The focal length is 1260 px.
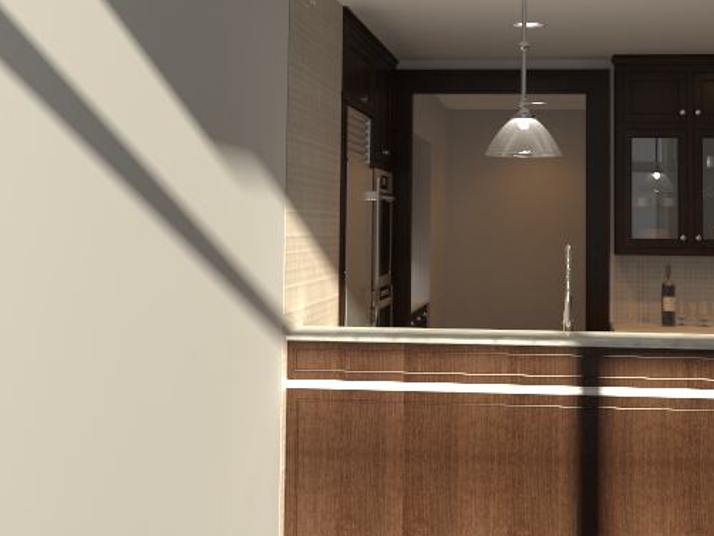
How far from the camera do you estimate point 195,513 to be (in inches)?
150

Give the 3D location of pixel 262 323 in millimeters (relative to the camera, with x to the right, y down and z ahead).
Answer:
(-338, 195, 4588)

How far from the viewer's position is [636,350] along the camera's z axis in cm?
480

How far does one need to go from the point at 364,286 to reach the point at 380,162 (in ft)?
3.09

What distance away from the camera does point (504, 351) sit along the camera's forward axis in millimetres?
4883

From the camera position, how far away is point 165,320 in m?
3.45

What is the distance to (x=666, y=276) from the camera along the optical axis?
7686 mm

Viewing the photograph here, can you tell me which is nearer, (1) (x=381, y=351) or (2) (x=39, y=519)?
(2) (x=39, y=519)

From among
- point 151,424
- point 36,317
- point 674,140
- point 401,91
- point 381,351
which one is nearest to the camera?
point 36,317

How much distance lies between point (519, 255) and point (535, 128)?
263 inches

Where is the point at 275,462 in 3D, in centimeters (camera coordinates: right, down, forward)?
(-30, 73, 486)

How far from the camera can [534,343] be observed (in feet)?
15.9

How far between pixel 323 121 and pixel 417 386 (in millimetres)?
1397

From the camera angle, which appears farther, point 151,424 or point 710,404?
point 710,404

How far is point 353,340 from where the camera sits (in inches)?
195

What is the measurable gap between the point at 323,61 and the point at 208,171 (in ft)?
6.39

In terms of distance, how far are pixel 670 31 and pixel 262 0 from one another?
3111mm

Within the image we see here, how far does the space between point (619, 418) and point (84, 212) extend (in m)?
2.66

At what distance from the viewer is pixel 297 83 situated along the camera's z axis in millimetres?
5084

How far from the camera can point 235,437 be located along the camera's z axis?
4247 millimetres

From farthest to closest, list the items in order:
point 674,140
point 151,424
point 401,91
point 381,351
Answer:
point 401,91 > point 674,140 > point 381,351 > point 151,424

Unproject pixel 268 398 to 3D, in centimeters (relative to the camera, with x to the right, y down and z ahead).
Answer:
(-32, 47, 472)

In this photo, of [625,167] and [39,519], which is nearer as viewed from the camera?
[39,519]
